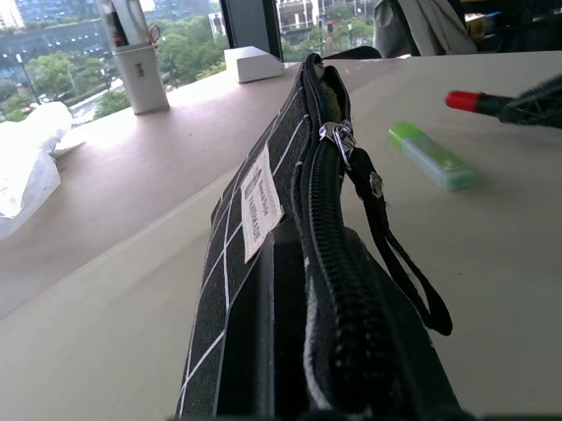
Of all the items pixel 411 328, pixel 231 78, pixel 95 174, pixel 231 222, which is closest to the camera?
pixel 411 328

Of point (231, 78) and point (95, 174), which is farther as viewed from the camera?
point (231, 78)

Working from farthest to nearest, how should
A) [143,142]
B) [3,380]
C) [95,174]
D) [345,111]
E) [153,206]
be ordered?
1. [143,142]
2. [95,174]
3. [153,206]
4. [3,380]
5. [345,111]

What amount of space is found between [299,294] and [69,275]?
0.783ft

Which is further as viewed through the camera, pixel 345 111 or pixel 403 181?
pixel 403 181

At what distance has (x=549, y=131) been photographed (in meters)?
0.330

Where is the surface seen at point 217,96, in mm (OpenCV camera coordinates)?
(-108, -194, 658)

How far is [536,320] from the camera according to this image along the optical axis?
168 mm

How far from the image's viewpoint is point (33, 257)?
28.5 centimetres

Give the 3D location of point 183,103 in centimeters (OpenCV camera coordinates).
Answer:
(-16.6, -18.1, 65.3)

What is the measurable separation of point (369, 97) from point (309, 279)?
18.59 inches

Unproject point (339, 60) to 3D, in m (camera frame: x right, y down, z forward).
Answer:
(0.115, -0.297, 0.768)

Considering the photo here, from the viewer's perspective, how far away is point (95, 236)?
0.299 meters

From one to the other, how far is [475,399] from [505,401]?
10mm

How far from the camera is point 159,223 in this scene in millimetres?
301

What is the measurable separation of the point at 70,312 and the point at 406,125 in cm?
30.4

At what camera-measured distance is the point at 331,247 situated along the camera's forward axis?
0.071 m

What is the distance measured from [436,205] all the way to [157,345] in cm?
19.3

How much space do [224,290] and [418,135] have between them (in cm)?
25.7

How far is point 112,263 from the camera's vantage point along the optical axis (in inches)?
10.31

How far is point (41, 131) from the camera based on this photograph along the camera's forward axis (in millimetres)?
474

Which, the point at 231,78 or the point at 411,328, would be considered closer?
the point at 411,328

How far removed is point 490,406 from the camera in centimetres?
13.9
